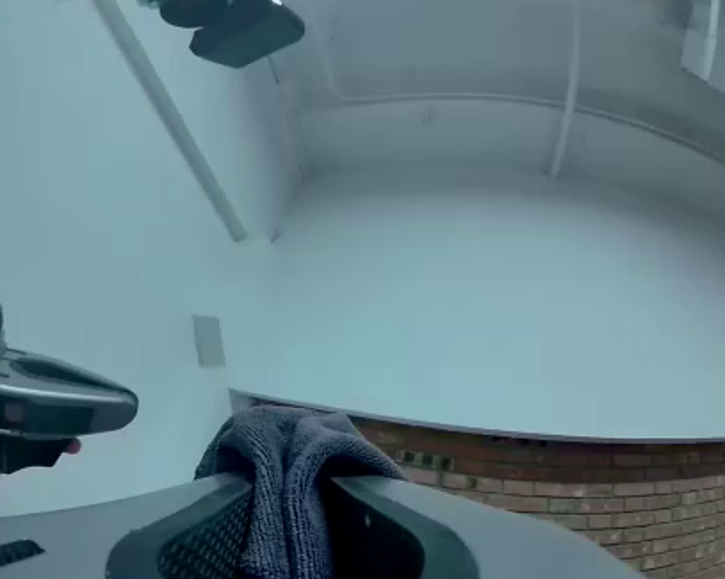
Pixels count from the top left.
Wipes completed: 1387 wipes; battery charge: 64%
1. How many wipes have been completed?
1387 wipes
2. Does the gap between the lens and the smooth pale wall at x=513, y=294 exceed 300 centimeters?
no
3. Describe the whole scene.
A dark, textured cloth is held at the bottom of a wide-angle indoor view. Behind it are smooth pale surfaces, with pipes running along the top and left and brickwork at the lower right. Part of a dark device shows at the left edge, with another dark object at the top.
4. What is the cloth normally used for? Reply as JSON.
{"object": "cloth", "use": "wiping and drying surfaces"}
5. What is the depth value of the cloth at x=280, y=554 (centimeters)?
6.0 centimeters
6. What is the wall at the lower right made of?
Reddish-brown brick
